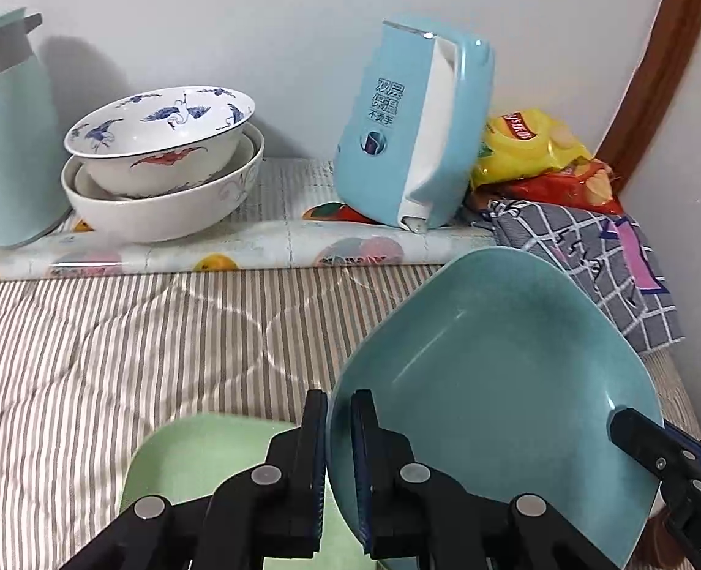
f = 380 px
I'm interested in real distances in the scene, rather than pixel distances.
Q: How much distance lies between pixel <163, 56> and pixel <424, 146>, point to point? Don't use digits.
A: Twenty-nine centimetres
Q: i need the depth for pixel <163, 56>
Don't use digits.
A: Thirty-two centimetres
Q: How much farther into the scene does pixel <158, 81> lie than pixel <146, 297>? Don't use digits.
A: Six centimetres
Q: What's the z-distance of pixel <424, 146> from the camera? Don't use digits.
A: Thirty centimetres
